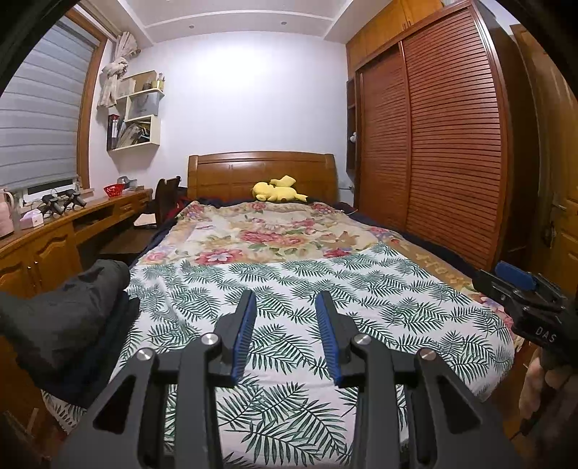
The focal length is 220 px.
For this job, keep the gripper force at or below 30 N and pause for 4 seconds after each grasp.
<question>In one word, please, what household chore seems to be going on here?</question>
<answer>Bedmaking</answer>
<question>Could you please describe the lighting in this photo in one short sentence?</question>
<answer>The room is brightly and fairly evenly lit.</answer>
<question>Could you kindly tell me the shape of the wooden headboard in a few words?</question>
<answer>A wide rectangle</answer>
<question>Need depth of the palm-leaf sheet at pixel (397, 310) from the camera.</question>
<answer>The estimated depth of the palm-leaf sheet at pixel (397, 310) from the camera is 56cm.</answer>
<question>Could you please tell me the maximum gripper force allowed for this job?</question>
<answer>30 N</answer>
